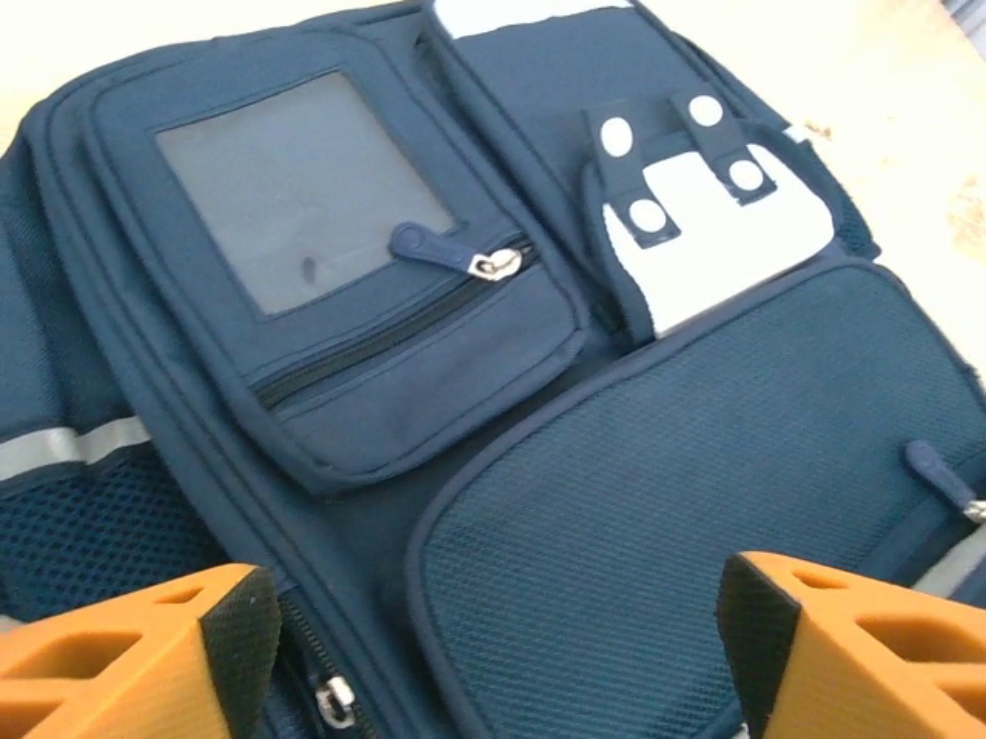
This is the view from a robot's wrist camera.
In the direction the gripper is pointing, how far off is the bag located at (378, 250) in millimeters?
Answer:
138 mm
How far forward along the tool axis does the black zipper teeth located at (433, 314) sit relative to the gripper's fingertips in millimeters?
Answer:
118 mm
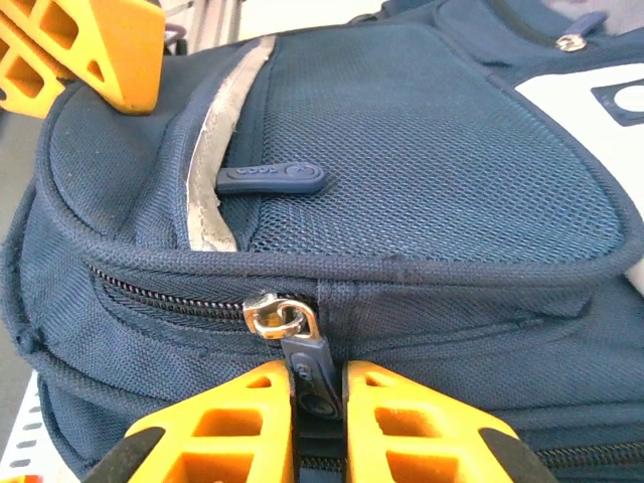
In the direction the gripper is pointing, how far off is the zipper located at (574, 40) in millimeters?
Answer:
148 mm
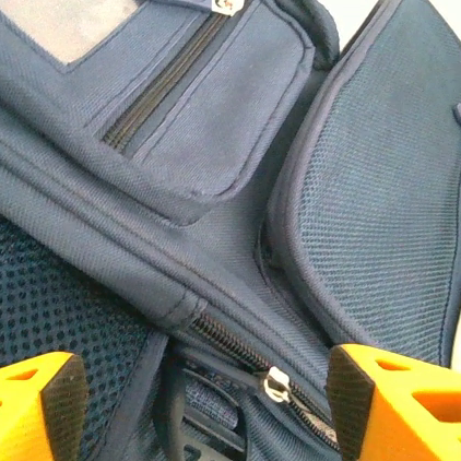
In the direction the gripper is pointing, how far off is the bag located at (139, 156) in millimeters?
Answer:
50 mm
